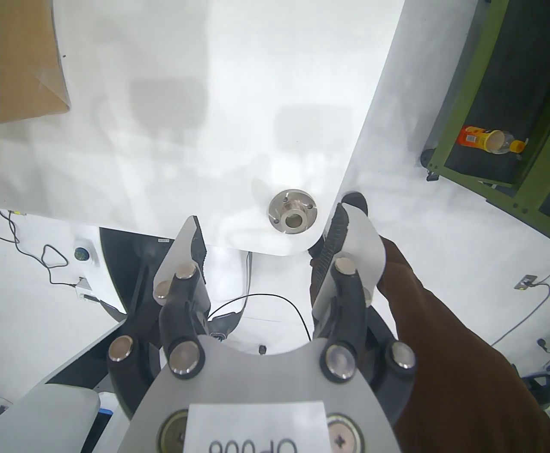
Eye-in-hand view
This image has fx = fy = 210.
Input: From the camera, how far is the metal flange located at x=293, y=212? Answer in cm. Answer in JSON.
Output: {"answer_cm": 22}
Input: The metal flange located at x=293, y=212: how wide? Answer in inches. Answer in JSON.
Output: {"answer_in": 2}
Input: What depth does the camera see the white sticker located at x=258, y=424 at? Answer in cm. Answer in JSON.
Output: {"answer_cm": 4}
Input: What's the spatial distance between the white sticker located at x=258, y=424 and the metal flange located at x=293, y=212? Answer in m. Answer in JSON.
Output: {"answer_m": 0.19}
